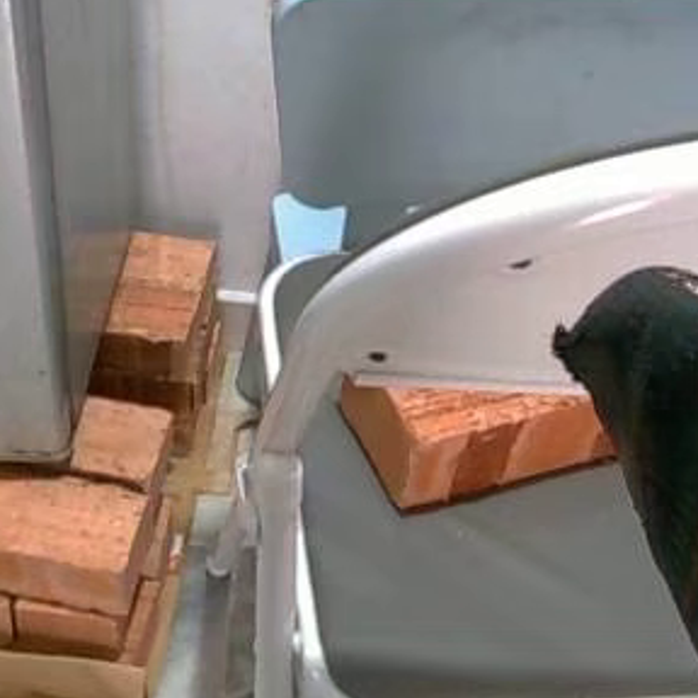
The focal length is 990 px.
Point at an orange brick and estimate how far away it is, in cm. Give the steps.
Pixel: (47, 539)
Opposite edges: (26, 598), (48, 479)
Apparent size = sqrt((48 - 26)^2 + (598 - 479)^2) = 121 px
Real size ≈ 9.6 cm
Distance = focal length * real size / apparent size = 990 * 9.6 / 121 = 78.5 cm
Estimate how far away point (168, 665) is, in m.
0.911
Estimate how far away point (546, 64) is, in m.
0.676
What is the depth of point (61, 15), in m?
0.708
